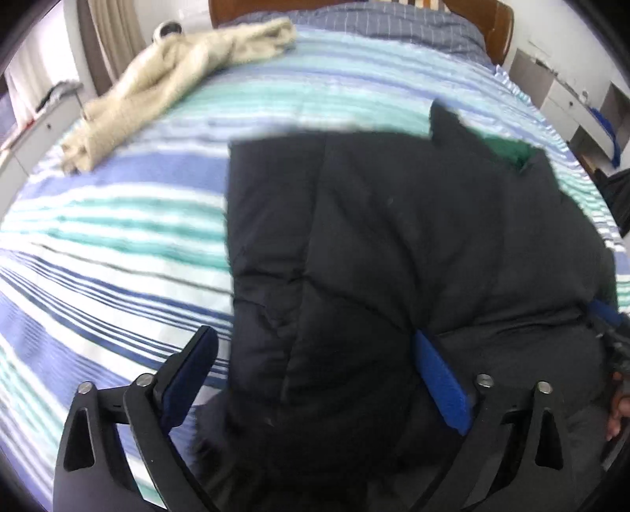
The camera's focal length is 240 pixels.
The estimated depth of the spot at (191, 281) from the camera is 0.133 metres.
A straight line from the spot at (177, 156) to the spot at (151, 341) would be 0.164 metres long.
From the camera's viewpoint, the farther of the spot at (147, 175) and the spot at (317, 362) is the spot at (147, 175).
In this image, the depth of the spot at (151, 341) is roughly 0.113 metres.
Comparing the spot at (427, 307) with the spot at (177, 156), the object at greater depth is the spot at (177, 156).
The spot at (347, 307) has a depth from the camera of 0.107 metres.
